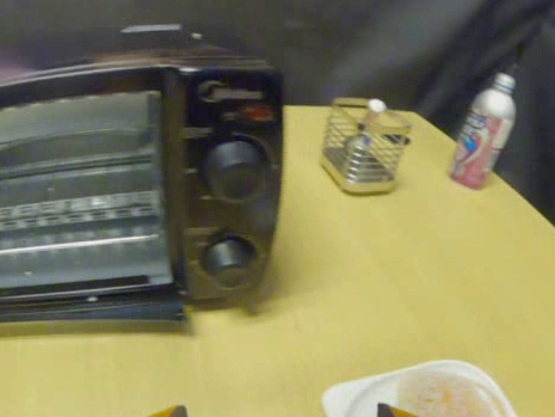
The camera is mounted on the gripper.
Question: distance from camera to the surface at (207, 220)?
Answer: 9.2 in.

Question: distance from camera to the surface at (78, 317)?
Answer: 9.3 in.

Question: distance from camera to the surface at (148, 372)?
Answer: 9.3 in.

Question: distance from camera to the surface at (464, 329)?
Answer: 12.0 in.

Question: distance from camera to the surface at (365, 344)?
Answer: 11.0 in.

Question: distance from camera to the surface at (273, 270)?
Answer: 13.4 in.

